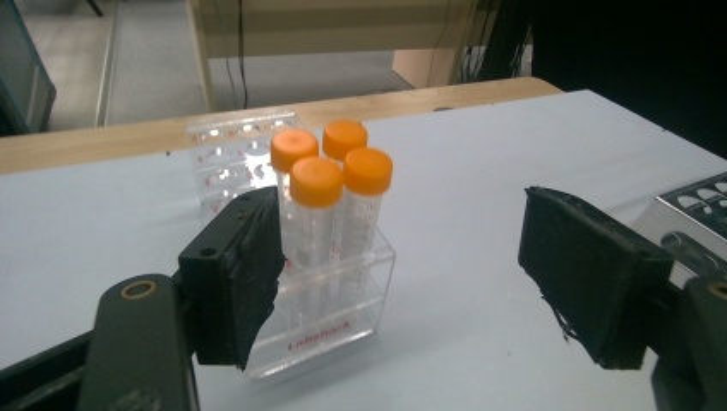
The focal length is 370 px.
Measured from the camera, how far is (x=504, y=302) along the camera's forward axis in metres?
0.26

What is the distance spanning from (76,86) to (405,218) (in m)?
2.15

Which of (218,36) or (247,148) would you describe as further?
(218,36)

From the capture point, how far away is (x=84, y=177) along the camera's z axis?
12.20 inches

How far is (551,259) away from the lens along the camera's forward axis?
0.296 ft

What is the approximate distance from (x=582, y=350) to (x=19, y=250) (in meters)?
0.38

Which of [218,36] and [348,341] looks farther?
[218,36]

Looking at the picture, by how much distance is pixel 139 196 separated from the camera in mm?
300

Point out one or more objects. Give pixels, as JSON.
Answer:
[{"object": "clear plastic rack", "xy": [343, 319]}]

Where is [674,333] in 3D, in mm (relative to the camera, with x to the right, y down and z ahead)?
(53, 22, 63)

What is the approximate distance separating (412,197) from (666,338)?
27.0 centimetres

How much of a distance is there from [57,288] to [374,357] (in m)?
0.20

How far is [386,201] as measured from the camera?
1.068ft

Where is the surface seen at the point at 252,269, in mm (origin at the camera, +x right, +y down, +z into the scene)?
(-23, 14, 78)

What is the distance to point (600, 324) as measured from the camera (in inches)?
2.92

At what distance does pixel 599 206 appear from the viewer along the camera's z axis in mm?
352

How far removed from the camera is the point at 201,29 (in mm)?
1319
